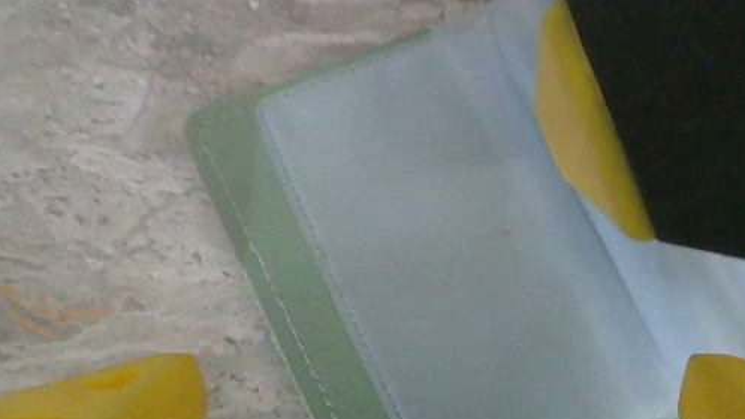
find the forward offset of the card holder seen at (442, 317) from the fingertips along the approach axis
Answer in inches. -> 1.2 inches
